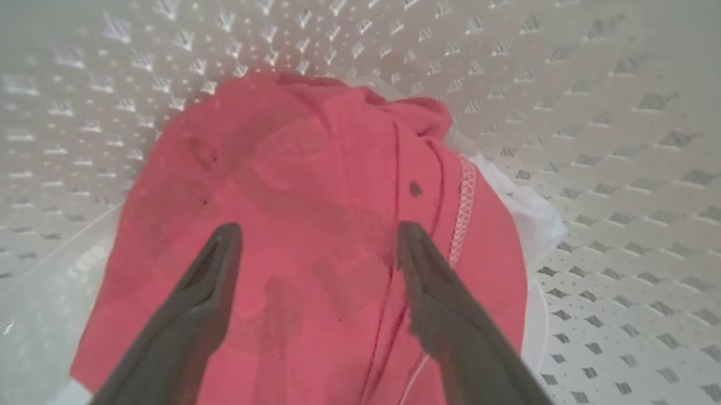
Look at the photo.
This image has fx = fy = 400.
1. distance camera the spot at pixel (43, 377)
Approximately 167 millimeters.
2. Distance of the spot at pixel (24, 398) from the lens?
Approximately 165 millimeters.
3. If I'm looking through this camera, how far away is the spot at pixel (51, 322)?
Approximately 164 millimeters.
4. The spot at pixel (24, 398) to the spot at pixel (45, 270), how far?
Approximately 64 millimeters.
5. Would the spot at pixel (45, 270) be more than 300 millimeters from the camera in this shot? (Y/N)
N.
